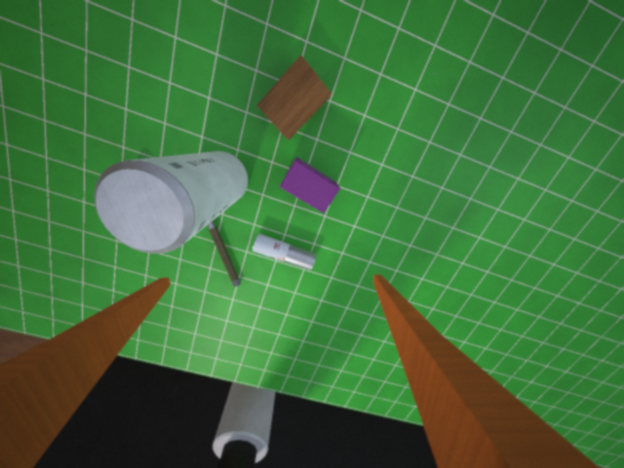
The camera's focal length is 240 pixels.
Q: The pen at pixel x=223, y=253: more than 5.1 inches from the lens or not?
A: Yes
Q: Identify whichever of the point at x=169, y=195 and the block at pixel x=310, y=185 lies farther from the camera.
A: The block at pixel x=310, y=185 lies farther out.
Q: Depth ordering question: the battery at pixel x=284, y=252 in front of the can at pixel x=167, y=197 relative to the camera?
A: No
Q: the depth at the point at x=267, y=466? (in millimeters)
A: Estimated at 520 millimeters.
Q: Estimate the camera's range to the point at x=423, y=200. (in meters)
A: Maybe 0.264 meters.
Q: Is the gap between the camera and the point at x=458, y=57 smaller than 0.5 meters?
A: Yes
